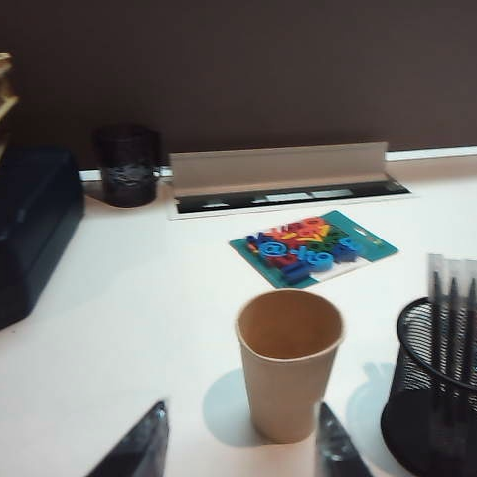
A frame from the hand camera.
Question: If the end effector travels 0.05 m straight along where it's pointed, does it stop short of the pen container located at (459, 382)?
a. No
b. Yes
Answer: b.

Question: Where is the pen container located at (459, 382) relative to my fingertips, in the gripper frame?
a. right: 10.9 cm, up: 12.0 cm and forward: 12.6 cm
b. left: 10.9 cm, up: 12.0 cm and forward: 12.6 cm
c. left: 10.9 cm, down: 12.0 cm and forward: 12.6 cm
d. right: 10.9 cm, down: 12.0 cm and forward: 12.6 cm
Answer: d.

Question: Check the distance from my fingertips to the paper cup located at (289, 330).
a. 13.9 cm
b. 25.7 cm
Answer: b.

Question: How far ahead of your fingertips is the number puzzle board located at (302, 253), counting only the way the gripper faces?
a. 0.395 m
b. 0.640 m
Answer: a.

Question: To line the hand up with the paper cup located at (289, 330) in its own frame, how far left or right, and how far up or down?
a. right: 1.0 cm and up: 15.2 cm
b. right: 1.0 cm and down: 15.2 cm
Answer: b.

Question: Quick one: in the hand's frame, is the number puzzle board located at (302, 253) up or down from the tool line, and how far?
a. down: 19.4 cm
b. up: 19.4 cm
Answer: a.

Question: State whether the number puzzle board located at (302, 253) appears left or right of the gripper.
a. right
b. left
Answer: a.

